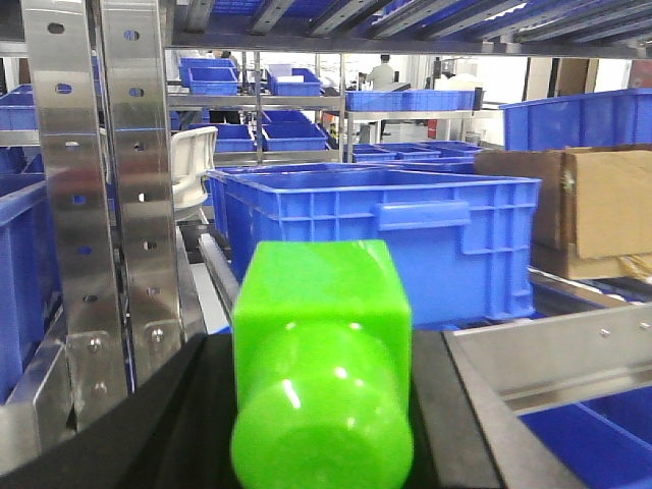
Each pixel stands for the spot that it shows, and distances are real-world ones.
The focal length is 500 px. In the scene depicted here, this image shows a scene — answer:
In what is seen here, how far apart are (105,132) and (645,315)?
2.009 feet

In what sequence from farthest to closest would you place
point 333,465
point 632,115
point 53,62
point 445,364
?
point 632,115
point 53,62
point 445,364
point 333,465

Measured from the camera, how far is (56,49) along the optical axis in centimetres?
41.2

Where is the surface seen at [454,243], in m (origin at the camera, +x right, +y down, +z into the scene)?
(0.154, 0.024, 0.548)

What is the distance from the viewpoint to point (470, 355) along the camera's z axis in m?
0.521

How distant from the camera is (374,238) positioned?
1.692 ft

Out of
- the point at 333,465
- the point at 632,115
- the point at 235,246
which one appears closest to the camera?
the point at 333,465

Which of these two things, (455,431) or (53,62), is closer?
(455,431)

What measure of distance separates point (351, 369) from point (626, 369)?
64.9 cm

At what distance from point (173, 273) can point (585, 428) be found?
0.857 m

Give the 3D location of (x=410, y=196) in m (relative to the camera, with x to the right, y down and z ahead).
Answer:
(0.099, -0.027, 0.515)

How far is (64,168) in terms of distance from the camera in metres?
0.434

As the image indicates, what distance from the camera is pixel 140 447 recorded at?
7.2cm

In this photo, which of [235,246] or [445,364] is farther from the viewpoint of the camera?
[235,246]

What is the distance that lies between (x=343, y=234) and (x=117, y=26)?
27.5cm

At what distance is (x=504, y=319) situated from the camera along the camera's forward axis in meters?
0.582

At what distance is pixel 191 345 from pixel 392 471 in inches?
1.96

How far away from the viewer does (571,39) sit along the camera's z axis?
1.423m

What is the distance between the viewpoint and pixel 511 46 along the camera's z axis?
4.561 feet

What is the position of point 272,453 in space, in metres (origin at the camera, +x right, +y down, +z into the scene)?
(-0.006, 0.034, 0.074)

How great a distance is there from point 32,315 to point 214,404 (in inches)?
17.89

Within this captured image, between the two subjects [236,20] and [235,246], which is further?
[236,20]

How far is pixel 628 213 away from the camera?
72.5 centimetres
